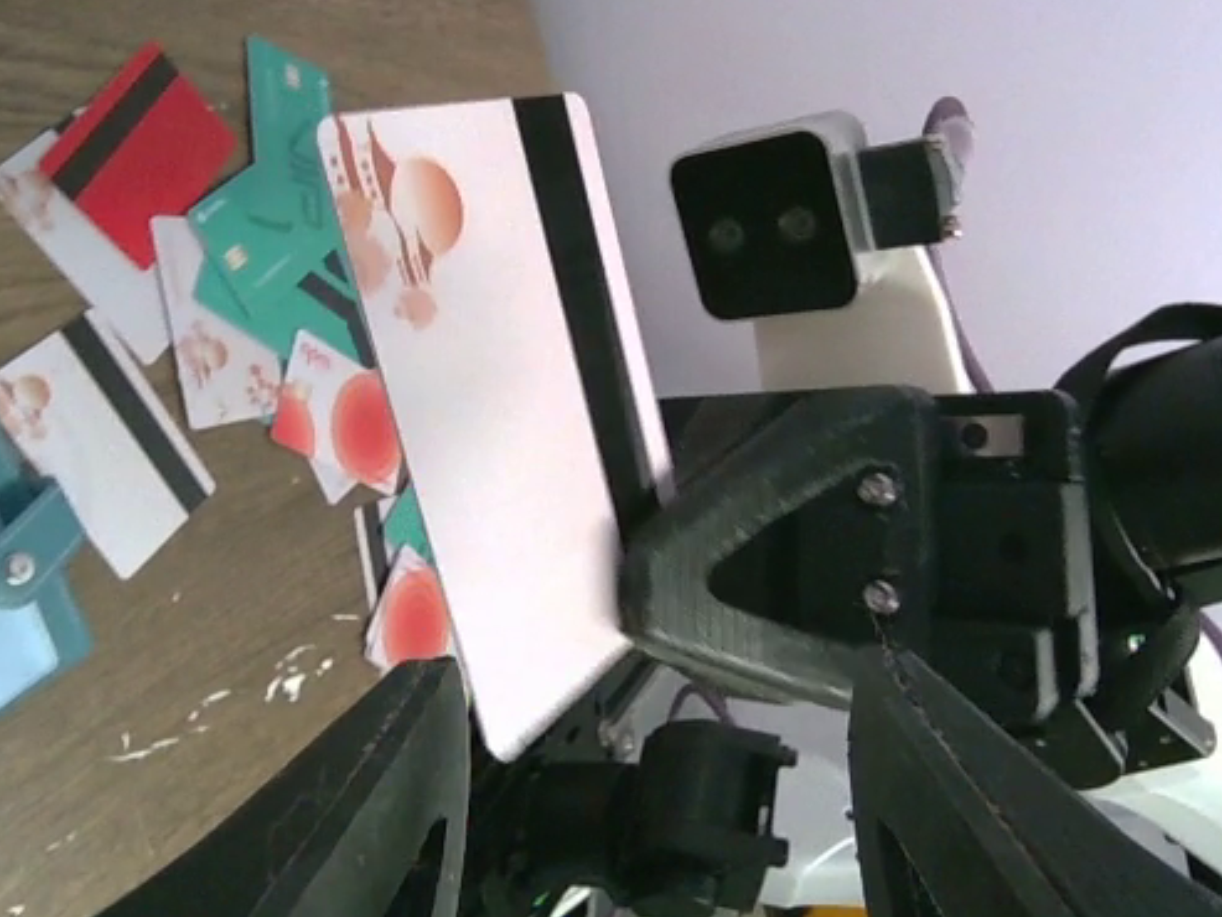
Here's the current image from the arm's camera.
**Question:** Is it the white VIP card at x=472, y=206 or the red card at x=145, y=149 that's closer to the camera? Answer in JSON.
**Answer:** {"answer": "white VIP card"}

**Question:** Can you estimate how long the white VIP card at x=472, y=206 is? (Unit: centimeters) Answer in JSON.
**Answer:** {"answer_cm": 8.3}

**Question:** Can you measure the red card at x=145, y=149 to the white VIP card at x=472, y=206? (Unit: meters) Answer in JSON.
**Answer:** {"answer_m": 0.314}

